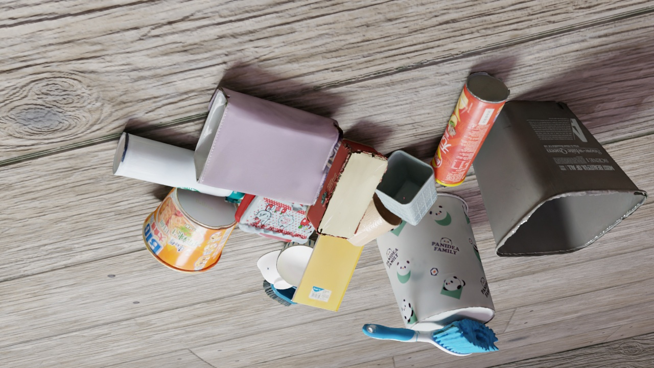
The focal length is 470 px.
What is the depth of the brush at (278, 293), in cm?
122.7
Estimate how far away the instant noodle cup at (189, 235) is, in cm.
82.5
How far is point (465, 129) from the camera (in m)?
0.766
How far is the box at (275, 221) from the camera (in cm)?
84.2
